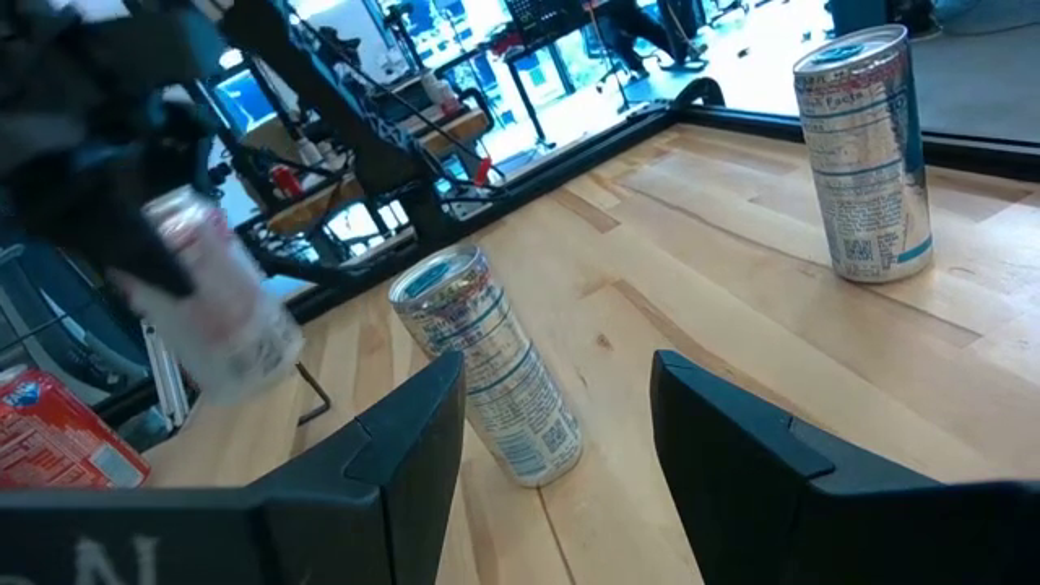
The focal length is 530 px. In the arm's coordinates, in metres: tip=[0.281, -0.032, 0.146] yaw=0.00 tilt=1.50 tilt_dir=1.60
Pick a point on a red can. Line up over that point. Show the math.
Red can: pixel (62, 452)
Going straight down, the gripper lands: below the image
Offset right in the image ≈ -0.375 m
Offset up in the image ≈ 0.187 m
Image right, in the arm's axes = (cos(yaw), sin(yaw)) = (cos(0.00), sin(0.00)) = (1.000, 0.000)
Image up, in the arm's axes = (-sin(yaw), cos(yaw)) = (0.000, 1.000)
Move = offset right · image right + offset up · image up = -0.375 · (1.000, 0.000) + 0.187 · (0.000, 1.000) = (-0.375, 0.187) m
Goal = tip + move = (0.281, -0.032) + (-0.375, 0.187) = (-0.094, 0.155) m
Distance to move = √((-0.375)² + 0.187²) = 0.419 m
Lined up already (within 0.02 m)? 0.419 ≥ 0.02, so no
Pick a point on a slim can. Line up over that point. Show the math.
Slim can: pixel (229, 332)
Going straight down, the gripper lands: below the image
Offset right in the image ≈ -0.196 m
Offset up in the image ≈ 0.170 m
Image right, in the arm's axes = (cos(yaw), sin(yaw)) = (cos(0.00), sin(0.00)) = (1.000, 0.000)
Image up, in the arm's axes = (-sin(yaw), cos(yaw)) = (0.000, 1.000)
Move = offset right · image right + offset up · image up = -0.196 · (1.000, 0.000) + 0.170 · (0.000, 1.000) = (-0.196, 0.170) m
Goal = tip + move = (0.281, -0.032) + (-0.196, 0.170) = (0.085, 0.138) m
Distance to move = √((-0.196)² + 0.170²) = 0.259 m
Lined up already (within 0.02 m)? 0.259 ≥ 0.02, so no
